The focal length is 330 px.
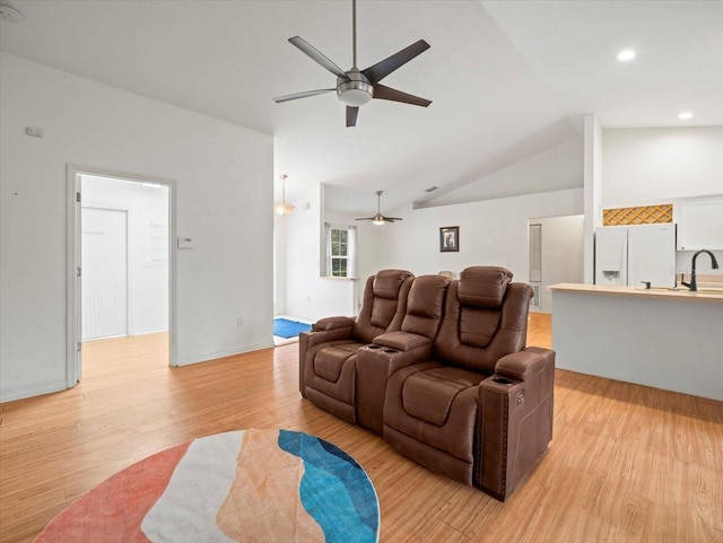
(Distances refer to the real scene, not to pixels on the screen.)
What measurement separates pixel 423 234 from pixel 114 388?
7515 mm

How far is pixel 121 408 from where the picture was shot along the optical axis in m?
2.86

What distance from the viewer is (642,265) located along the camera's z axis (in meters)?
4.94

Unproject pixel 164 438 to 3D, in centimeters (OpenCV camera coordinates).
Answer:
(-141, 120, 239)

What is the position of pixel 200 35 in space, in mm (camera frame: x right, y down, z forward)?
(-1397, -2050, 2898)

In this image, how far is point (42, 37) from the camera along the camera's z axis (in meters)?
2.75

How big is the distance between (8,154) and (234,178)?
6.71 feet

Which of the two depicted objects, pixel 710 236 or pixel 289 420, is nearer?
pixel 289 420

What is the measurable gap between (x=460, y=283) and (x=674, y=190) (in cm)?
515

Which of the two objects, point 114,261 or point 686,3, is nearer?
point 686,3

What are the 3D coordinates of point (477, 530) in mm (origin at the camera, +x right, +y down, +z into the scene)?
(544, 1215, 1568)

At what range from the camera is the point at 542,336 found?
5477 mm

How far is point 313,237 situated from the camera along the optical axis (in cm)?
699

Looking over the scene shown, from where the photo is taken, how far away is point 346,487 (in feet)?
4.31

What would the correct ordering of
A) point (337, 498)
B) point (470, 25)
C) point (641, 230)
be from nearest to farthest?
point (337, 498) < point (470, 25) < point (641, 230)

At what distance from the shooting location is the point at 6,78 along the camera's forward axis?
288 cm

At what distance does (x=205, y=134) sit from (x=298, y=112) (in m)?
1.18

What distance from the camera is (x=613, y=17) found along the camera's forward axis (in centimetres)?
290

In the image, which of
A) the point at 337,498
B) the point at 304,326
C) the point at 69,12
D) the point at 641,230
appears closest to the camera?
the point at 337,498

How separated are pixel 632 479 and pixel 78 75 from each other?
5417 mm

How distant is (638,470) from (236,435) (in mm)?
2350

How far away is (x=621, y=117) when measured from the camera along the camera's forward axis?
513 centimetres

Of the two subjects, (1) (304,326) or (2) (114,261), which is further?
(1) (304,326)
